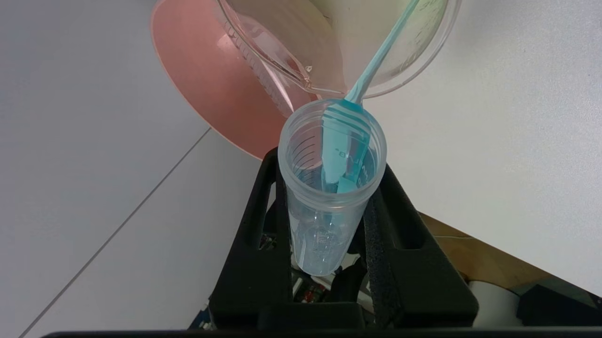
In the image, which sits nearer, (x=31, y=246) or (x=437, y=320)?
(x=437, y=320)

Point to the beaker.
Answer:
(423, 61)

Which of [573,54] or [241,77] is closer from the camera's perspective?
[573,54]

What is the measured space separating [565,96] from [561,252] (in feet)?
0.585

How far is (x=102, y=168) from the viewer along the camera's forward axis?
30.0 cm

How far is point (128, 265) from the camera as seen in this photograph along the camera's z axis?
38.7 centimetres

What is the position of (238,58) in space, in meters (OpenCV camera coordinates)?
(-0.051, -0.094, 0.262)

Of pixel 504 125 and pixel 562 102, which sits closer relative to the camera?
pixel 562 102

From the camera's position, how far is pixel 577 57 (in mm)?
155

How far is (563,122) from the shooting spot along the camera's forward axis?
7.24 inches

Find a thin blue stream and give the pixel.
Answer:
(381, 49)

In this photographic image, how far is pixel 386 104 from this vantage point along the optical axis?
0.251 metres

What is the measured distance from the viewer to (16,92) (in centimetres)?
21.3

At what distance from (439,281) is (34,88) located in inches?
11.22

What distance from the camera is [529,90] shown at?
18.0 centimetres

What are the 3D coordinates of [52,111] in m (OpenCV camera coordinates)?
(-0.195, -0.044, 0.239)

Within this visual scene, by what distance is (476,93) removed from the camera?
200 mm

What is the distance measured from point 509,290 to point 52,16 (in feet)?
8.024

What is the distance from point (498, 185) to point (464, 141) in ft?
0.180
